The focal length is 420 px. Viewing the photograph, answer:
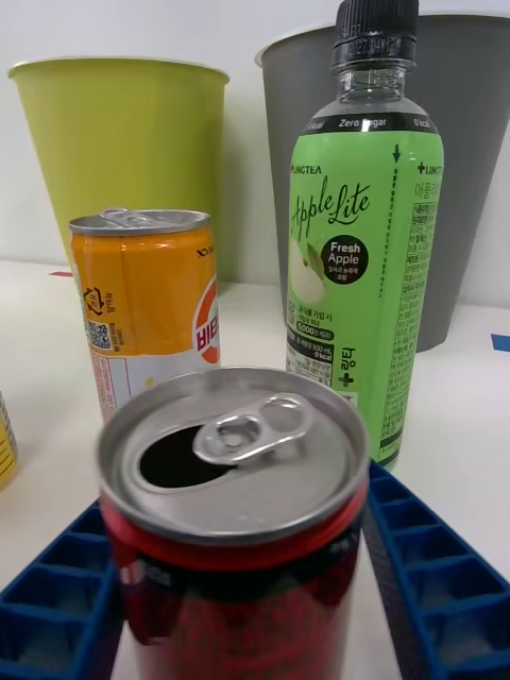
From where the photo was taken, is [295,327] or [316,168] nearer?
[316,168]

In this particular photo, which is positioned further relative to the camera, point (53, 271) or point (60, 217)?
point (53, 271)

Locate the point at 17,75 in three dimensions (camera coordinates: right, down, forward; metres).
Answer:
(-0.201, -0.226, 0.351)

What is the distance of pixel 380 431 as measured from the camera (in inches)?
7.87

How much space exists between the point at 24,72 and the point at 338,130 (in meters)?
0.324

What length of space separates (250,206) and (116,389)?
396mm

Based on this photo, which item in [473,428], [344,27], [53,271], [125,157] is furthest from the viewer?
[53,271]

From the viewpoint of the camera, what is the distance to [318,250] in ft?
0.558

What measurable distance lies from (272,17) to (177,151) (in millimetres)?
185

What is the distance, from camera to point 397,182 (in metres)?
0.153

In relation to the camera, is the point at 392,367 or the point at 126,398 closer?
the point at 126,398

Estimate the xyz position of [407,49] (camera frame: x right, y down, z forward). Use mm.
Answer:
(57, -109, 153)

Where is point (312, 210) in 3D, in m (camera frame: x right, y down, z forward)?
(0.024, -0.052, 0.166)

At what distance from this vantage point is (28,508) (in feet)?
0.662

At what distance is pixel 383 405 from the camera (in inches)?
7.61

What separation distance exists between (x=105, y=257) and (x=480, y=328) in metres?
0.376

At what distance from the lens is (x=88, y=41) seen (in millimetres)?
490

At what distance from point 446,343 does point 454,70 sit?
21.2 centimetres

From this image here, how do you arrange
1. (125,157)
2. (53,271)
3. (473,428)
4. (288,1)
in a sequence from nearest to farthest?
(473,428) → (125,157) → (288,1) → (53,271)

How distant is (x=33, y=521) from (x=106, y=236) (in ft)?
0.469

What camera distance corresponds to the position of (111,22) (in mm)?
473

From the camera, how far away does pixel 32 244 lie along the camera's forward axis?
2.165 ft

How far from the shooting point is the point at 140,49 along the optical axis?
0.474 meters
